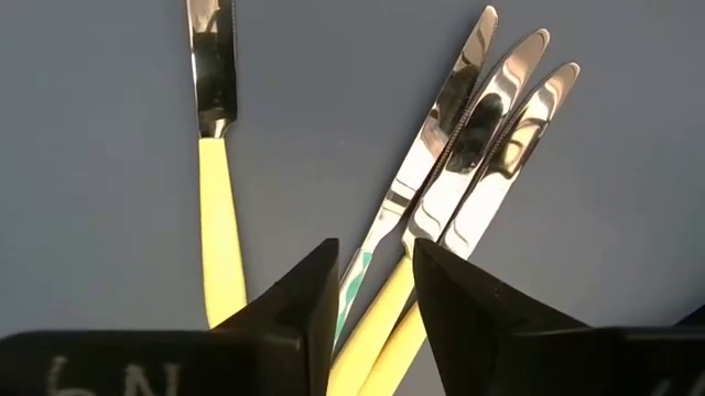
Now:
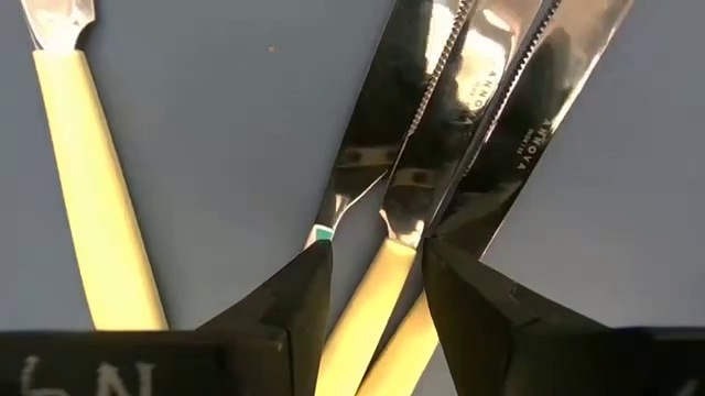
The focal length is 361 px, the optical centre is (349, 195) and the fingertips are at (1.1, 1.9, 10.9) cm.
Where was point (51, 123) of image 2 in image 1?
[202, 182]
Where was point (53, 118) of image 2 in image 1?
[203, 181]
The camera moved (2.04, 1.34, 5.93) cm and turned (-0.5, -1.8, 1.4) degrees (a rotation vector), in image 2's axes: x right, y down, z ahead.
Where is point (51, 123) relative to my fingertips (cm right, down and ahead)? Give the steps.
In image 1: (202, 182)
Lens distortion: small
Corrected for the turn = (202, 182) rotated by (0.5, 1.8, -1.4) degrees = (215, 182)
Disparity in x = 215 - 51 = 164 px
Pixels from centre = 215 - 349 = -134 px
Depth = (focal length × move right - pixels from centre × move ahead) / disparity = (361 × 2.04 - (-134) × 5.93) / 164 = (736.44 - (-794.62)) / 164 = 1531.06 / 164 = 9.3 cm
Right of the camera = (x - centre x) × depth / focal length = (51 - 349) × 9.3 / 361 = -7.7 cm
Down from the camera = (y - centre y) × depth / focal length = (123 - 195) × 9.3 / 361 = -1.9 cm
From the fingertips = (right, down, depth) - fingertips = (-7.7, -1.9, 9.3) - (1.1, 1.9, 10.9) = (-8.8, -3.8, -1.6) cm
Between the fingers? no
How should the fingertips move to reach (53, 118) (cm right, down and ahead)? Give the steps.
In image 1: (203, 181)
Lens distortion: small
Corrected for the turn = (203, 181) rotated by (0.5, 1.8, -1.4) degrees = (216, 181)
Disparity in x = 216 - 53 = 163 px
Pixels from centre = 216 - 349 = -133 px
Depth = (focal length × move right - pixels from centre × move ahead) / disparity = (361 × 2.04 - (-133) × 5.93) / 163 = (736.44 - (-788.69)) / 163 = 1525.13 / 163 = 9.4 cm
Right of the camera ≈ -7.9 cm
Down from the camera ≈ -2.0 cm
From the fingertips = (right, down, depth) - fingertips = (-7.9, -2.0, 9.4) - (1.1, 1.9, 10.9) = (-9.0, -3.9, -1.5) cm
Between the fingers? no
